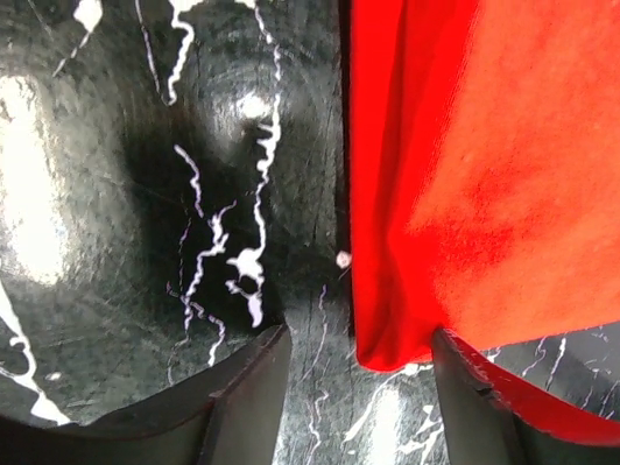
Question: Going 10 centimeters along the direction the fingers point: short of the red cloth seen at (543,145) still? Return a boolean.
Answer: false

Question: lateral offset of the red cloth seen at (543,145) from the end effector's fingertips. No need to be exact. Tell me briefly.
Answer: 6 centimeters right.

